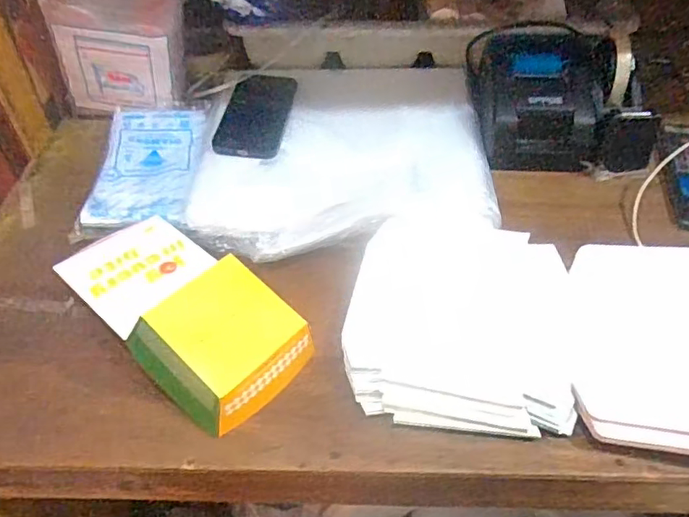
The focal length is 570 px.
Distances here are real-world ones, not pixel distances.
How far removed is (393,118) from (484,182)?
13.6 centimetres

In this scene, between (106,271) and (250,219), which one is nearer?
(106,271)

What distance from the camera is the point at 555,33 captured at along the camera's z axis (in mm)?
623

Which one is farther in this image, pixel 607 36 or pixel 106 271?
pixel 607 36

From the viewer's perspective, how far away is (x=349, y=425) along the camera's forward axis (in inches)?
17.34

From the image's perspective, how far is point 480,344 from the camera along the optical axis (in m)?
0.467

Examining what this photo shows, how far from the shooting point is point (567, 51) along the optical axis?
23.80 inches

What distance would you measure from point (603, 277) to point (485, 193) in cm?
14.1

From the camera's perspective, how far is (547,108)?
59.7cm

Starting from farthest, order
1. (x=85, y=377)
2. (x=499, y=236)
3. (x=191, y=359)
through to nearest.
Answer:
(x=499, y=236) > (x=85, y=377) > (x=191, y=359)

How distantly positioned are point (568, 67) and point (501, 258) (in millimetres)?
231

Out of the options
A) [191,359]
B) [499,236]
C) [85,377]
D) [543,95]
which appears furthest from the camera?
[543,95]

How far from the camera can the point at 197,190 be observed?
0.586 meters

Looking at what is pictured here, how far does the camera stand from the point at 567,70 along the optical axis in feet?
1.959

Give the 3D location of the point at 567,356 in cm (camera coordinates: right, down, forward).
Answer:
(17.7, 7.8, 45.6)

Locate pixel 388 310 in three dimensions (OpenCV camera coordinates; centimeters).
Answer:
(3.7, 4.4, 48.5)

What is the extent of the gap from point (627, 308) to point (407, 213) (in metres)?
0.211

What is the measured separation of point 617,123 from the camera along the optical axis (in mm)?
584

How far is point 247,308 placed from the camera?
443 millimetres

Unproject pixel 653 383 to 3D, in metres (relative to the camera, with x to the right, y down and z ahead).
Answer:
(0.231, 0.093, 0.429)

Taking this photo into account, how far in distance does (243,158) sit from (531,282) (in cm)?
32.2

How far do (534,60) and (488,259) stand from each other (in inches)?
9.58

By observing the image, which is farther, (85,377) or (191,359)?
(85,377)
